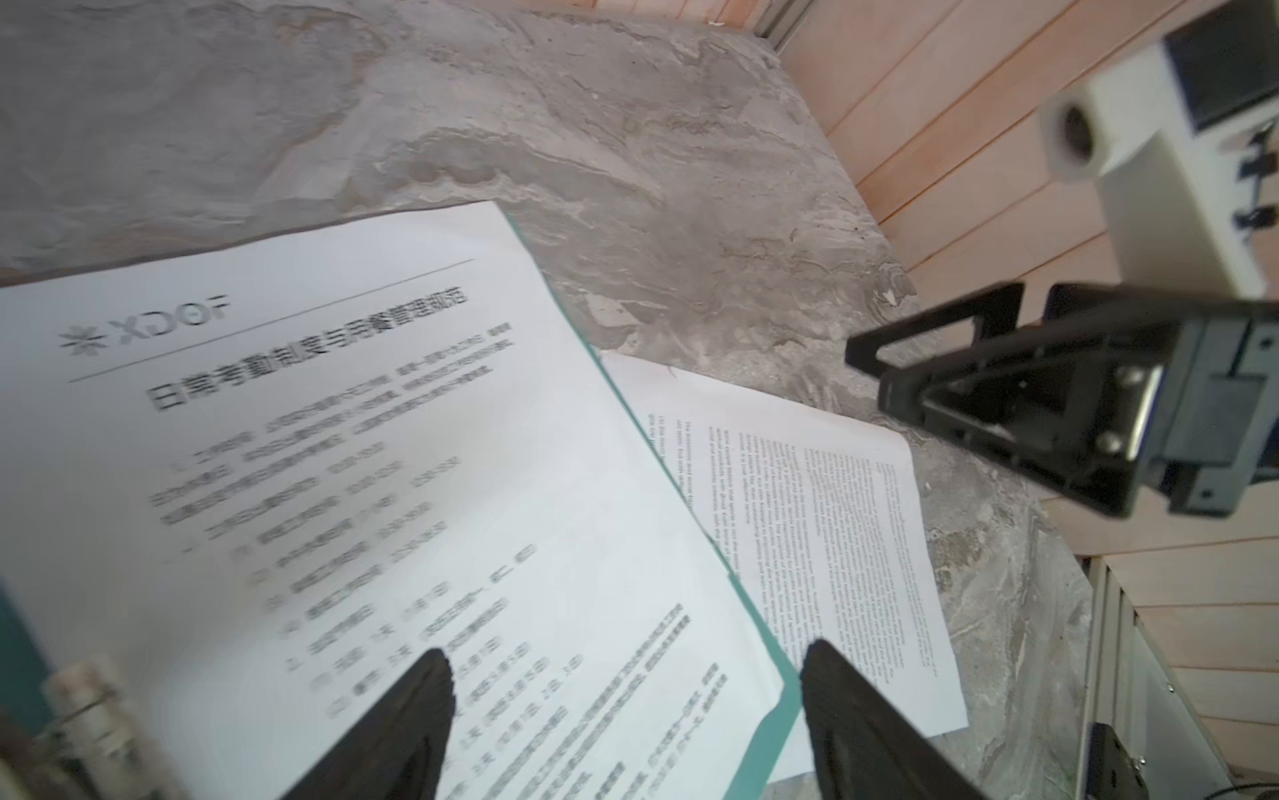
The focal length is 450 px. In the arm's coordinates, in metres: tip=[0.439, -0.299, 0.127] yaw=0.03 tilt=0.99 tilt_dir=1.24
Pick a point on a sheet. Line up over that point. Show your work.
Sheet: pixel (797, 481)
Spot straight below the gripper: (493, 654)
Offset right in the image ≈ 0.197 m
Offset up in the image ≈ 0.094 m
Image right, in the arm's axes = (cos(yaw), sin(yaw)) = (cos(0.03), sin(0.03)) = (1.000, 0.030)
Image up, in the arm's axes = (-sin(yaw), cos(yaw)) = (-0.030, 1.000)
Move = offset right * image right + offset up * image up = 0.197 * (1.000, 0.030) + 0.094 * (-0.030, 1.000) = (0.194, 0.100) m
New position = tip + move = (0.439, -0.299) + (0.194, 0.100) = (0.633, -0.199) m
Length of the move = sqrt(0.194^2 + 0.100^2) = 0.218 m
Lined up already (within 0.02 m)? 0.218 >= 0.02, so no
